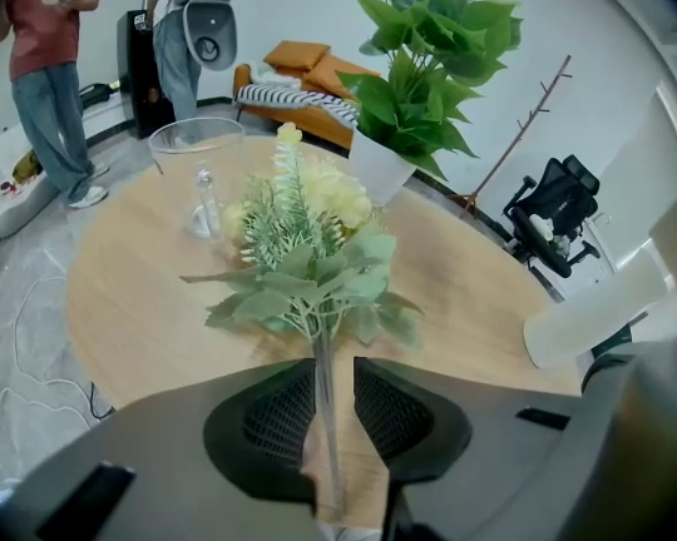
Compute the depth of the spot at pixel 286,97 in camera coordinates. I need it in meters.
Roughly 1.038 m from the viewpoint.
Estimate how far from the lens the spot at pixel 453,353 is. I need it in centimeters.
About 18.1 cm from the camera.
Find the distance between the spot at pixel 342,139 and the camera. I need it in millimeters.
Its depth is about 1117 mm.
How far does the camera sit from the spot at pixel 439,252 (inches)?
Close to 10.7 in.
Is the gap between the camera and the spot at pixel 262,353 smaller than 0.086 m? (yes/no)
No.
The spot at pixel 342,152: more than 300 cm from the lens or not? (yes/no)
No.
